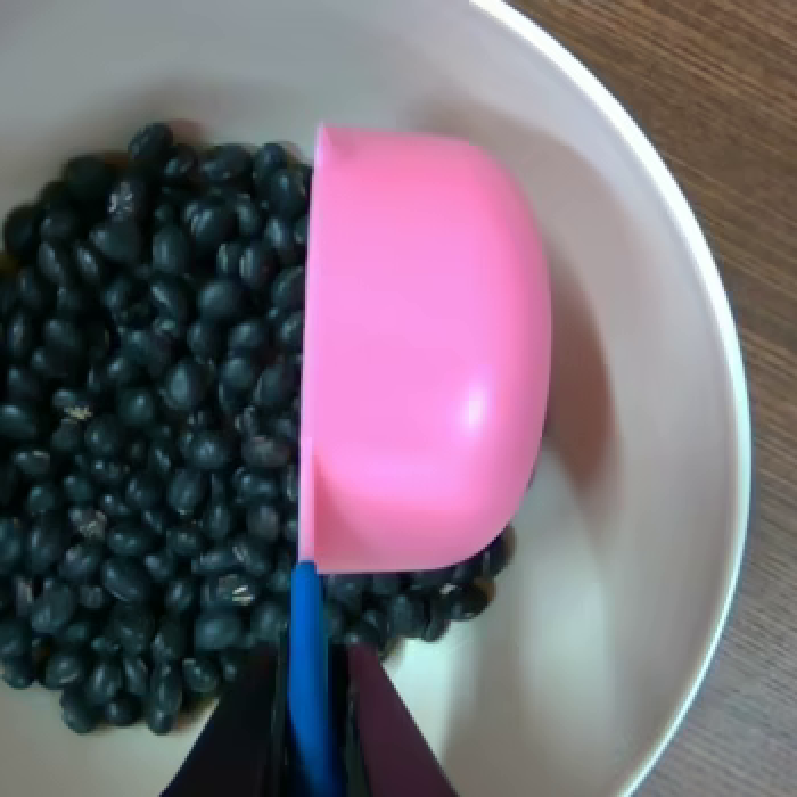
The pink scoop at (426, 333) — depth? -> About 0.106 m.
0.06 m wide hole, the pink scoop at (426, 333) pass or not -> Yes.
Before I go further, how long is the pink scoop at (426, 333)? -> 0.069 m, roughly.
